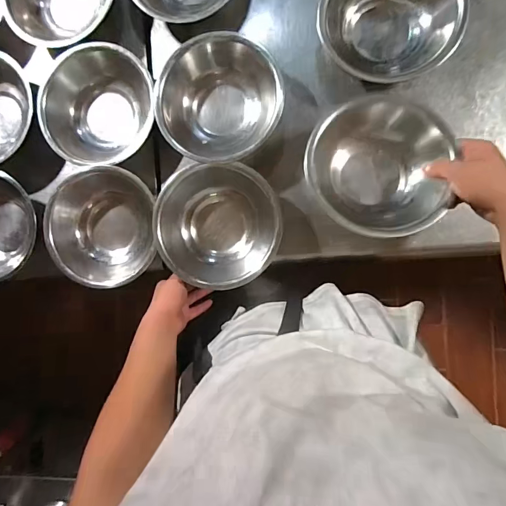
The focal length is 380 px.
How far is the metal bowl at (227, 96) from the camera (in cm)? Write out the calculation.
Edges: (220, 30), (220, 161)
Real span ~ 20.9 cm
Span in the image = 161 - 30 = 131 px
Distance from the camera = focal length * real span / span in the image = 380 * 20.9 / 131 = 60.6 cm
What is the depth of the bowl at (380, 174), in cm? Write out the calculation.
Edges: (305, 156), (458, 156)
Real span ~ 21.3 cm
Span in the image = 458 - 305 = 153 px
Distance from the camera = focal length * real span / span in the image = 380 * 21.3 / 153 = 52.9 cm
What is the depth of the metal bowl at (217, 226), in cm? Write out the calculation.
Edges: (153, 226), (282, 226)
Real span ~ 20.3 cm
Span in the image = 282 - 153 = 129 px
Distance from the camera = focal length * real span / span in the image = 380 * 20.3 / 129 = 59.8 cm
